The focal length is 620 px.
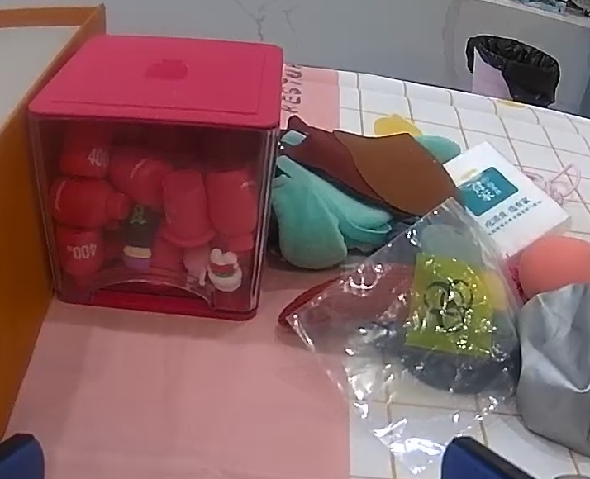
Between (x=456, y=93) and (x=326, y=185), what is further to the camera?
(x=456, y=93)

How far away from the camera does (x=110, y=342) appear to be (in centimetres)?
31.0

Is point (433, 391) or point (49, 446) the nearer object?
point (49, 446)

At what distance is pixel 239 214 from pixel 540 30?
1657mm

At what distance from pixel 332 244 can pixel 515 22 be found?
157.2cm

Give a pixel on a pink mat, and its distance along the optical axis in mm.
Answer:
(187, 422), 275 mm

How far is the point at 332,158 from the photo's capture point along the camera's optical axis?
0.40 metres

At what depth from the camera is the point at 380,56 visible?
173.6cm

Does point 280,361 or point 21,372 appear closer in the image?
point 21,372

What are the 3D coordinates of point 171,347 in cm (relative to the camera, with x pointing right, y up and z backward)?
(-6.3, -5.5, -31.2)

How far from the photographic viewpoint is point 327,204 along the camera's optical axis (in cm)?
36.9

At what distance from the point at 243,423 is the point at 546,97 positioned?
1380 mm

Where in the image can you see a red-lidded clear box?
[164, 182]

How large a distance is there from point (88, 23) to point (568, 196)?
0.40 metres

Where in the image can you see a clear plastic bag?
(427, 316)

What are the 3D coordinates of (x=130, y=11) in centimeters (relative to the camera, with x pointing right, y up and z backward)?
(-46.6, 67.4, -167.8)

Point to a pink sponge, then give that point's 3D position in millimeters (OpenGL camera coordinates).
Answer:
(557, 266), at (157, -14, -347)

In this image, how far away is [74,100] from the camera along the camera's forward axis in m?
0.27

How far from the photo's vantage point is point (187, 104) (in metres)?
0.27

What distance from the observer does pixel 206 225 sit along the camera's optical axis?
12.03 inches

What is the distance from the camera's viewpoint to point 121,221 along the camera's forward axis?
1.000ft

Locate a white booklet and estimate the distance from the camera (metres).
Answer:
[504, 200], 0.408 metres
